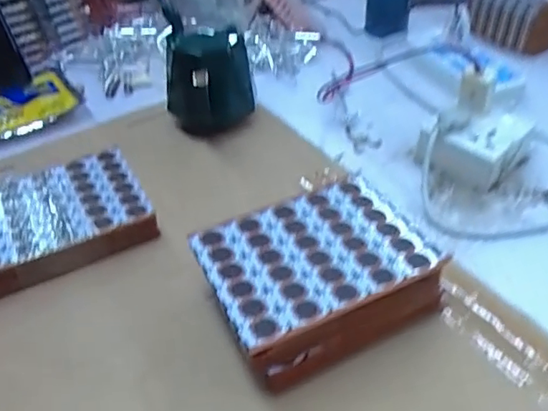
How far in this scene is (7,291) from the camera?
451mm

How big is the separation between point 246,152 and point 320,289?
0.876 feet

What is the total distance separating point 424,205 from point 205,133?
9.96 inches

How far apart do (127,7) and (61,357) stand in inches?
26.76

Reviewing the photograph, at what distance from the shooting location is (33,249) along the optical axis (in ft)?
1.51

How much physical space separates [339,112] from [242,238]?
0.29 m

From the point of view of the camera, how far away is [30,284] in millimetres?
456

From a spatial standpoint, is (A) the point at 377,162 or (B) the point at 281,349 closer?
(B) the point at 281,349

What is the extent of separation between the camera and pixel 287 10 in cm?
77.5

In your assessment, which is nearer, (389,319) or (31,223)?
(389,319)

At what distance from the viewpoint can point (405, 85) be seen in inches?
27.02

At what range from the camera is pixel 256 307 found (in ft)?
1.18

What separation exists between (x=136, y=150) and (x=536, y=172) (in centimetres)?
43.1

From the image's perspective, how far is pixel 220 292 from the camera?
1.213ft

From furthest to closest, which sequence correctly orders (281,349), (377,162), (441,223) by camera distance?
1. (377,162)
2. (441,223)
3. (281,349)

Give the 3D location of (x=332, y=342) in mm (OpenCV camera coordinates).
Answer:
(40, 95, 376)

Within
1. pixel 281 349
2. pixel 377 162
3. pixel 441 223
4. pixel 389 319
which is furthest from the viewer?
pixel 377 162

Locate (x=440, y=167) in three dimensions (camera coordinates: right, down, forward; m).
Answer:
(0.171, -0.039, 0.555)

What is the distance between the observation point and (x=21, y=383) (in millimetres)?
388

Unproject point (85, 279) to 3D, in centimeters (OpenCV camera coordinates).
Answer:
(-15.6, 6.2, 46.7)

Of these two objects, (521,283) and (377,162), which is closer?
(521,283)

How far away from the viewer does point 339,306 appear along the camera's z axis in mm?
359

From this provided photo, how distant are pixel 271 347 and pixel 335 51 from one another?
54.4 centimetres
